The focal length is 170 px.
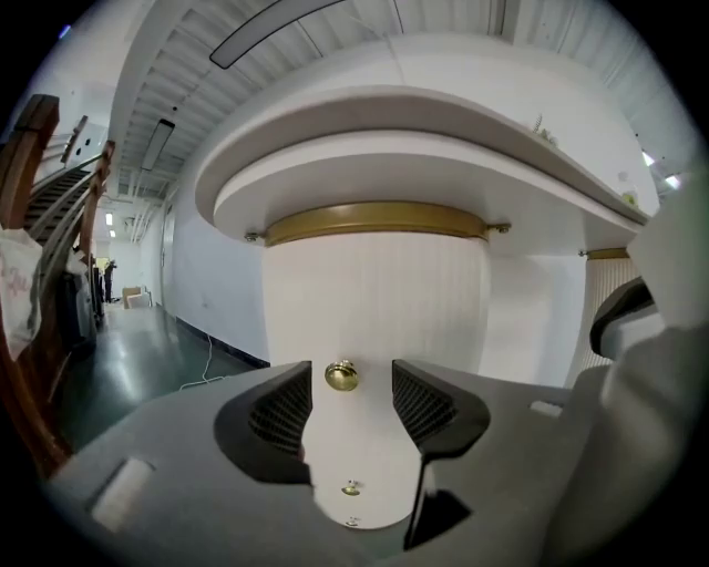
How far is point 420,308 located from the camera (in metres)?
0.12

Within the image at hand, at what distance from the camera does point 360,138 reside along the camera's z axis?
6.7 cm

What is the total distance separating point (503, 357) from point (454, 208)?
0.66 m

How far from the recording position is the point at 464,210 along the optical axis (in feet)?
0.41

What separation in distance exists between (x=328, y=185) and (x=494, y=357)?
2.382 feet

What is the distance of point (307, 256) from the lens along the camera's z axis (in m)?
0.13

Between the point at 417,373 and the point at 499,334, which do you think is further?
the point at 499,334

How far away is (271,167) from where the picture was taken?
8.2 centimetres

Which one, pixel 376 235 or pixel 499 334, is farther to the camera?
pixel 499 334

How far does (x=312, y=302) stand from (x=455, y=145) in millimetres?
139

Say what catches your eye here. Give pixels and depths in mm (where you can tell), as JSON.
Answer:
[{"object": "counter", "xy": [444, 112]}, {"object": "smaller fitting", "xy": [352, 488]}, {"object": "brass band", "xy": [377, 223]}, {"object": "drawer", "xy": [377, 300], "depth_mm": 121}, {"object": "small brass knob", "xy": [341, 375]}]

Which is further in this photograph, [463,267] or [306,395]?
[463,267]

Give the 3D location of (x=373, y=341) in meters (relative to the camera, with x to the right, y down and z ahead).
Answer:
(0.015, 0.045, 0.123)

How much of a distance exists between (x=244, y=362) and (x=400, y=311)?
1343 mm

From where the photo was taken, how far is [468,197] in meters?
0.10

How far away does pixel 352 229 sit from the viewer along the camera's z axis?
0.398ft

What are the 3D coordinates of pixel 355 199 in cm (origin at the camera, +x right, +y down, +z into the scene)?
(0.1, -6.2, 11.8)

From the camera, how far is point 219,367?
0.93 m
